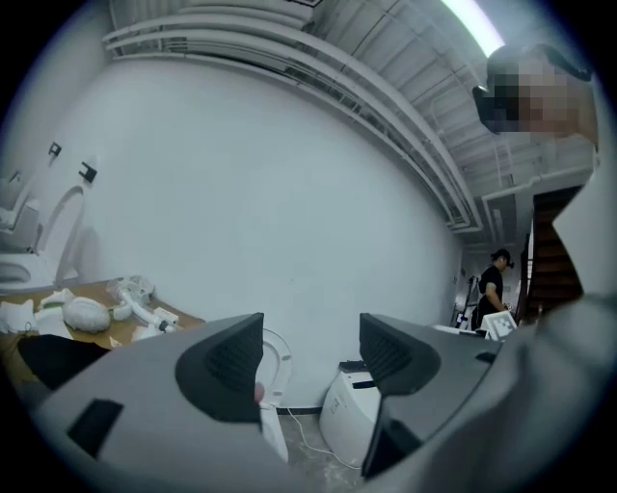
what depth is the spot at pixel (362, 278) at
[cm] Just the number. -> 104.3
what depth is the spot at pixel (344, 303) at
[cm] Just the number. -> 96.7
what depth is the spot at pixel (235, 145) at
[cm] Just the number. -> 76.7
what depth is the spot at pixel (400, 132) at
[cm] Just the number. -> 100.4
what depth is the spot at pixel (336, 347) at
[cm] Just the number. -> 91.9
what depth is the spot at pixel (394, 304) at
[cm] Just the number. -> 117.1
